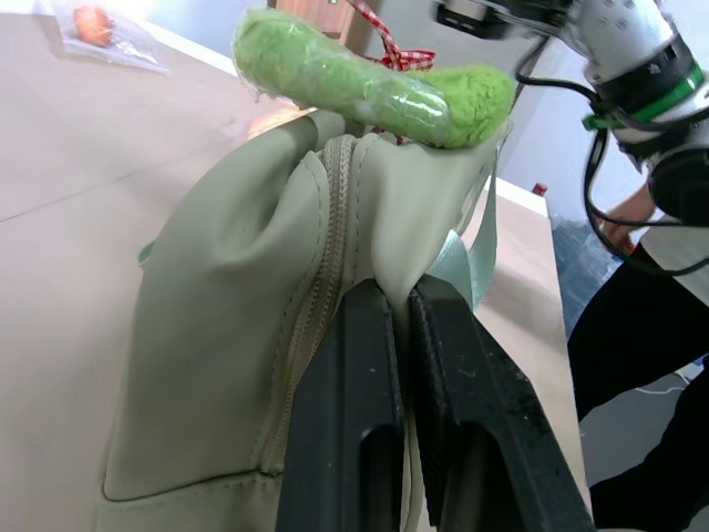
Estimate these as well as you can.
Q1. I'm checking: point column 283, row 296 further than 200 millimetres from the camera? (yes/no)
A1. no

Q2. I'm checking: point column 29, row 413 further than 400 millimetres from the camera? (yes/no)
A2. no

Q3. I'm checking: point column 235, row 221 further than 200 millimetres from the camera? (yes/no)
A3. no

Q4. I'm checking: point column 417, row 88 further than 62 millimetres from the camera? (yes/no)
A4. yes

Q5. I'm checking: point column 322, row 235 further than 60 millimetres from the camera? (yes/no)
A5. yes

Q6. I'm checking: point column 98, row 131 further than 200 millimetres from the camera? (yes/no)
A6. yes

